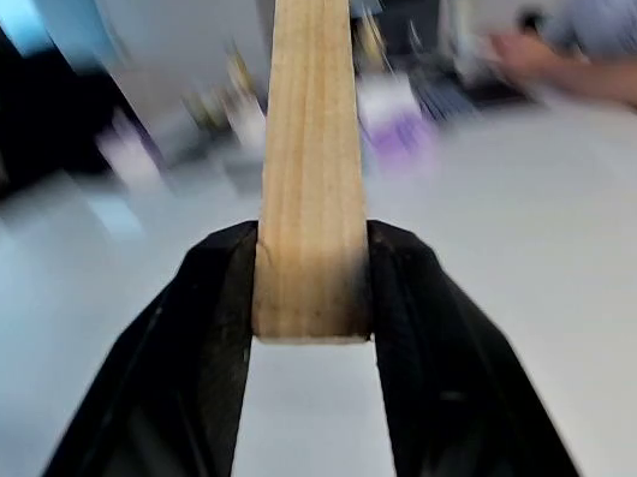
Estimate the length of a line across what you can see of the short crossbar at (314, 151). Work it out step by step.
True size: about 2.8 cm
Edge pixels: (266, 151), (359, 151)
Apparent size = 359 - 266 = 93 px
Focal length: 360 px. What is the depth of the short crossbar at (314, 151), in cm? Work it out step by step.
Depth = focal length * true size / apparent size = 360 * 2.8 / 93 = 10.8 cm
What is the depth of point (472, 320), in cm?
6.1
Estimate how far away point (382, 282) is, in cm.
7.7
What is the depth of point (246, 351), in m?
0.08
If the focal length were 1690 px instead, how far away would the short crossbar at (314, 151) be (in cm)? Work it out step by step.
Depth = focal length * true size / apparent size = 1690 * 2.8 / 93 = 50.9 cm
